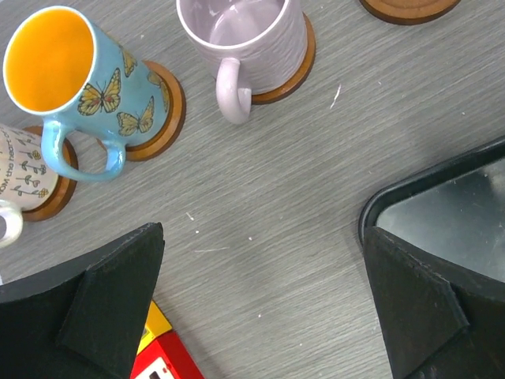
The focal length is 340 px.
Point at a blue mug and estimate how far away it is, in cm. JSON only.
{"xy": [72, 83], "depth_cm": 31.4}
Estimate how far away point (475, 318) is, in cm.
7.0
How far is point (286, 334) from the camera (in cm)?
31.5
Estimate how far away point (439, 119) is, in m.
0.306
